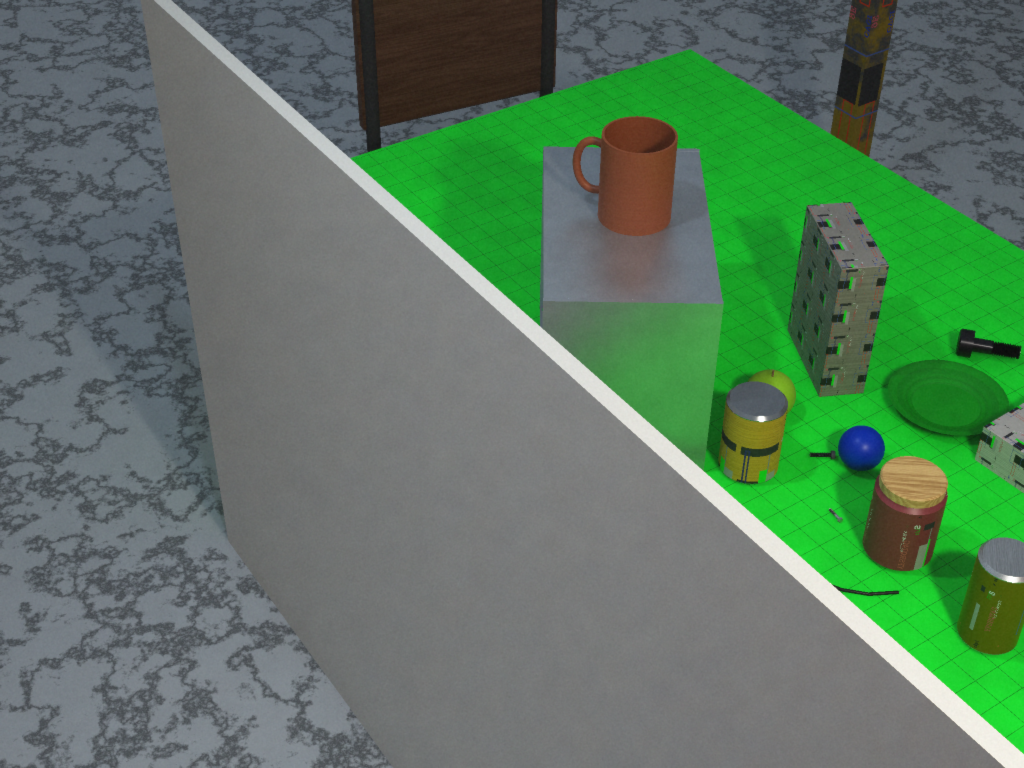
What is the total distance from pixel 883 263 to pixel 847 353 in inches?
5.43

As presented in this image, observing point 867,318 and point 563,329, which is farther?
point 867,318

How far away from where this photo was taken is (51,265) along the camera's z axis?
11.311ft

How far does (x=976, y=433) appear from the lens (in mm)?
1874

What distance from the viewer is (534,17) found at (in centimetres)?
291.6

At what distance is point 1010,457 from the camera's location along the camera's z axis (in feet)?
5.94

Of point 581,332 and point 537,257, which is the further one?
point 537,257

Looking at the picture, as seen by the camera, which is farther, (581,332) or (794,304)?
(794,304)

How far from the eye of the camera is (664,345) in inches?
67.53

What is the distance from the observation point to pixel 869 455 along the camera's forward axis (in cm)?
180.8

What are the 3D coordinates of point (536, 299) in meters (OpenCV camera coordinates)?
(0.035, -0.121, 2.122)

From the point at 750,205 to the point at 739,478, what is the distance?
645 millimetres

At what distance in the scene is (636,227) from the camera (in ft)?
5.83

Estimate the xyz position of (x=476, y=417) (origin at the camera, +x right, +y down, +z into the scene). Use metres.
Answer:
(-0.039, 0.037, 1.618)

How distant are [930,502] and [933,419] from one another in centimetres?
29.8

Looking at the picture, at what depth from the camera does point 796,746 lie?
129.3cm

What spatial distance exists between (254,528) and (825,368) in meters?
1.10
